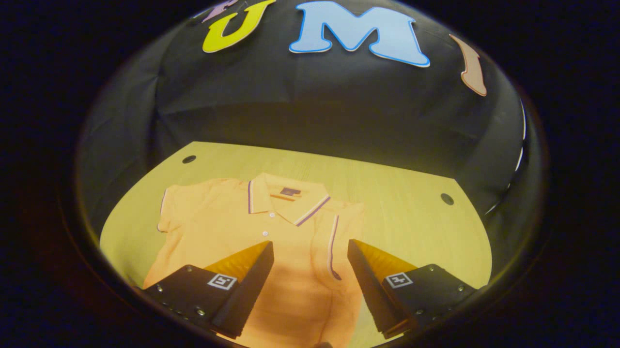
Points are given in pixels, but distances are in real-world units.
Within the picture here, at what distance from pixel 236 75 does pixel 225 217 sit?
44.0 cm

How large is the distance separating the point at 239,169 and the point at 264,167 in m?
0.07

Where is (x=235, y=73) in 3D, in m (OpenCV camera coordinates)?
(-0.222, -0.356, 0.314)

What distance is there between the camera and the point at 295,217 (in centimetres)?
26.2

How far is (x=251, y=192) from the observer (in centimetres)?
29.9

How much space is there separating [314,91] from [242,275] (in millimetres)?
416

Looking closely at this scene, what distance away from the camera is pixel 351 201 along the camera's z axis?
0.31 meters

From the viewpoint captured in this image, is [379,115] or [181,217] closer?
[181,217]

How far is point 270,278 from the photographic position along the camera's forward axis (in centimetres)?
16.6

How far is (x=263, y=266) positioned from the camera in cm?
10.9

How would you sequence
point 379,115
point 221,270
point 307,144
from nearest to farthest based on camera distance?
point 221,270
point 379,115
point 307,144

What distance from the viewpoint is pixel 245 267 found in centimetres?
9.0

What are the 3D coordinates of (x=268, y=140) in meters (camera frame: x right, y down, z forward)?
(-0.131, -0.137, 0.463)

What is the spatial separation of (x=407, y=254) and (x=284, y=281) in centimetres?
21.0

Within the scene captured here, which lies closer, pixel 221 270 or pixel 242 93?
pixel 221 270

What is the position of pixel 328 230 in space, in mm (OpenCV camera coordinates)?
(29, 97, 237)

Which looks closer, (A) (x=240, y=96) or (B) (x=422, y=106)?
(B) (x=422, y=106)

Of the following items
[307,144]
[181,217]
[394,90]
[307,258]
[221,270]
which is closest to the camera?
[221,270]

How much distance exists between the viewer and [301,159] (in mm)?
438

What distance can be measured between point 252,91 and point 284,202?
0.36m

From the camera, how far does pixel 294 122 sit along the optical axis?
404mm

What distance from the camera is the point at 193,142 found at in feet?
1.70

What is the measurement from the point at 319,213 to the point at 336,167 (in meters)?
0.18
